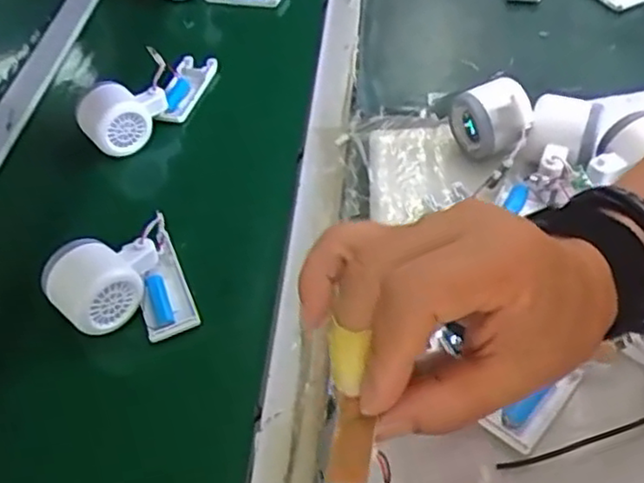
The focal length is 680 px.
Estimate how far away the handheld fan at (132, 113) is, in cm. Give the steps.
Edges: (97, 148), (214, 58)
True size: about 15.0 cm
Size in pixels = sqrt((214 - 97)^2 + (148 - 58)^2) = 148 px
Depth = focal length * true size / size in pixels = 680 * 15.0 / 148 = 68.9 cm
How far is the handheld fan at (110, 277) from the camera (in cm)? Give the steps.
Edges: (47, 299), (177, 254)
True size: about 10.5 cm
Size in pixels = sqrt((177 - 47)^2 + (299 - 254)^2) = 138 px
Depth = focal length * true size / size in pixels = 680 * 10.5 / 138 = 51.7 cm
